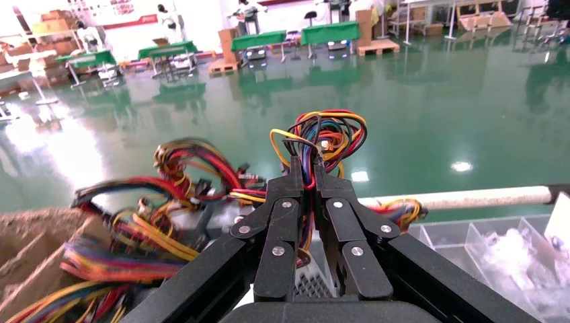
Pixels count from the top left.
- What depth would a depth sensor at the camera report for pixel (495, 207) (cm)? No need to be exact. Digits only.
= 52
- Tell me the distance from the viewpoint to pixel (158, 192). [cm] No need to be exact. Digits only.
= 38
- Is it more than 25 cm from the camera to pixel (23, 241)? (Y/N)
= Y
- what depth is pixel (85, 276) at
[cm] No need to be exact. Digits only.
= 27
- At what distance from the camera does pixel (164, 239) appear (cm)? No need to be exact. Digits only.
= 28
